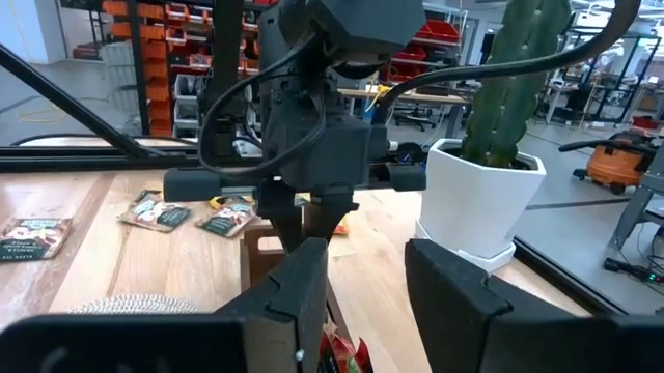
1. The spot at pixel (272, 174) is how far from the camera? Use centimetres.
22.5
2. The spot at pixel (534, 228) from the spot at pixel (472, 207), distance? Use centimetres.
233.5
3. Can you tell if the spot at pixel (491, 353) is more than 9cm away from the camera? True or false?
false
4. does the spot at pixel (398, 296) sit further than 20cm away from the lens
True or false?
true
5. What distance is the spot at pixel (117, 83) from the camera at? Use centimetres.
219.7
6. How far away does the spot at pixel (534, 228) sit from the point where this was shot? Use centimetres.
234.0
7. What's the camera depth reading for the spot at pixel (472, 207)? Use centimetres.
38.9
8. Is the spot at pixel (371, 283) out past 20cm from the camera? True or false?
true
